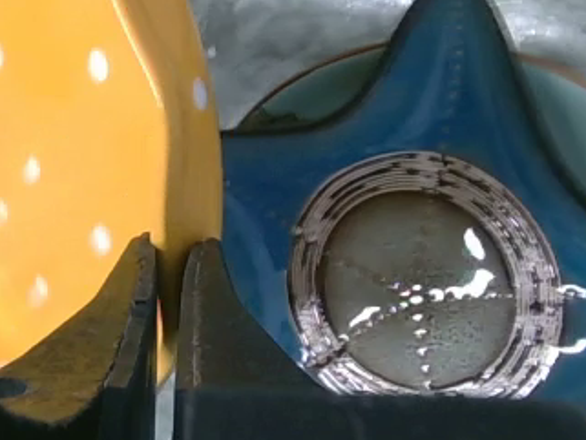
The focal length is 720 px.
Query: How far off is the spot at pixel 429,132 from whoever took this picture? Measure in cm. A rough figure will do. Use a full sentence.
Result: The camera is separated from the spot at pixel 429,132 by 26 cm.
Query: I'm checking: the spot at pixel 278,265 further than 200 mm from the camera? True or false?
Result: True
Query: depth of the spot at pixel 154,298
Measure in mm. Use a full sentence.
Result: The distance between the lens and the spot at pixel 154,298 is 107 mm.
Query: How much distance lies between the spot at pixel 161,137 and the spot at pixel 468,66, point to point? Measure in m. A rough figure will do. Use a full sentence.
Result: The spot at pixel 161,137 and the spot at pixel 468,66 sit about 0.14 m from each other.
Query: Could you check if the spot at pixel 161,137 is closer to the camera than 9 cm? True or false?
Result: False
